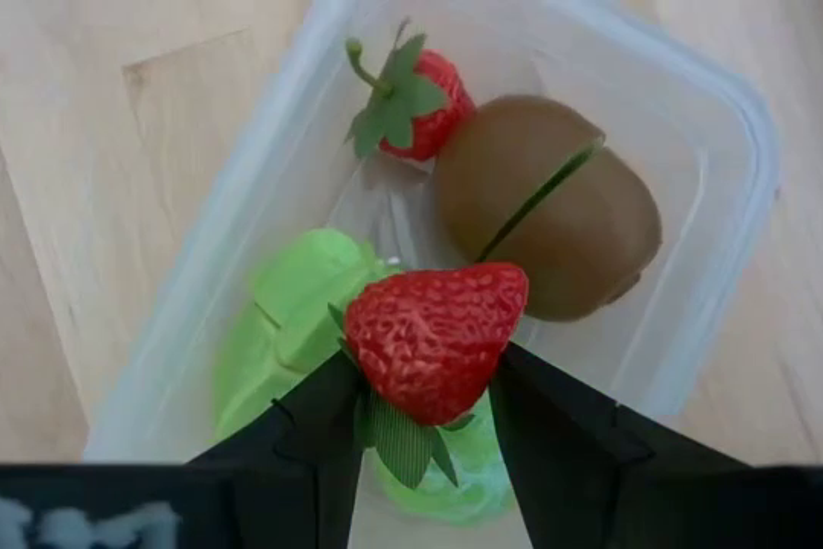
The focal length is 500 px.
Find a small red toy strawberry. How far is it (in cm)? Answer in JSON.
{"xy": [418, 105], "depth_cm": 13.8}
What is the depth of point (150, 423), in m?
0.166
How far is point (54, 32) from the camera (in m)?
0.171
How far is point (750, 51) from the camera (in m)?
0.177
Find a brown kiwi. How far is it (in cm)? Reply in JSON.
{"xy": [584, 243], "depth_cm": 12.5}
